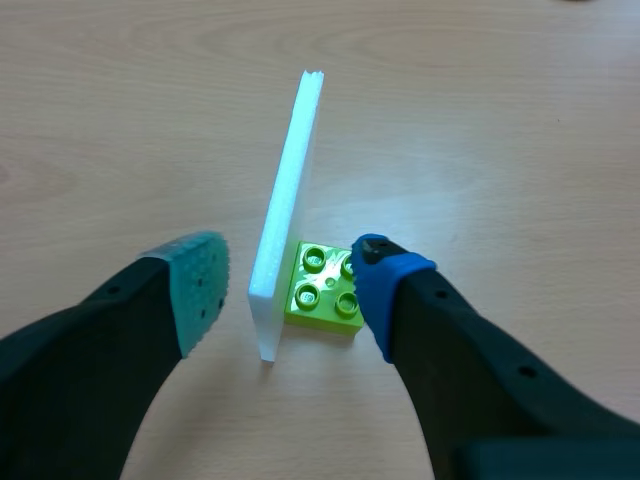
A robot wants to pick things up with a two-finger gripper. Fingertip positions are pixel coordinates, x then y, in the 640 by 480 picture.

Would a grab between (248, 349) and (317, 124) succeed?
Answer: Yes

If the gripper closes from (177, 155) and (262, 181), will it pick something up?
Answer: No

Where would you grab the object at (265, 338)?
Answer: [[239, 214], [333, 233]]

